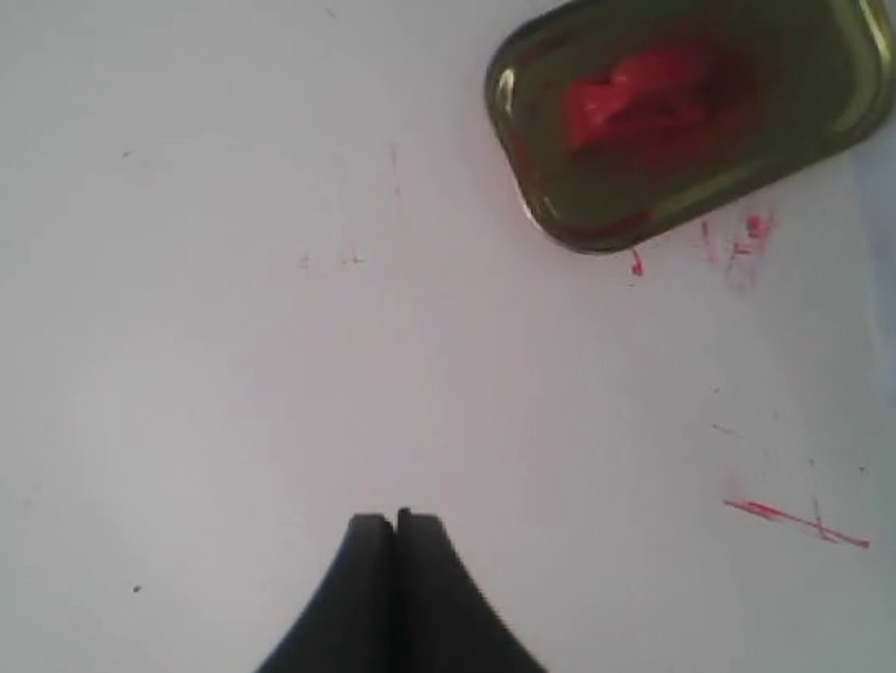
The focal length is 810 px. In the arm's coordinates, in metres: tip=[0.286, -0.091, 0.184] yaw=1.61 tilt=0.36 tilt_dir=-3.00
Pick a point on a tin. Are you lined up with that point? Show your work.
Tin: pixel (803, 83)
Spot straight below the gripper: (405, 444)
Gap right in the picture ≈ 0.138 m
Gap up in the picture ≈ 0.127 m
Picture right, in the arm's axes = (cos(yaw), sin(yaw)) = (cos(1.61), sin(1.61)) = (-0.039, 0.999)
Picture up, in the arm's axes = (-sin(yaw), cos(yaw)) = (-0.999, -0.039)
Move = gap right × picture right + gap up × picture up = 0.138 × (-0.039, 0.999) + 0.127 × (-0.999, -0.039) = (-0.132, 0.133) m
Goal = tip + move = (0.286, -0.091) + (-0.132, 0.133) = (0.154, 0.042) m
Length of the move = √((-0.132)² + 0.133²) = 0.187 m
Lined up (within 0.02 m)? 0.187 ≥ 0.02, so no
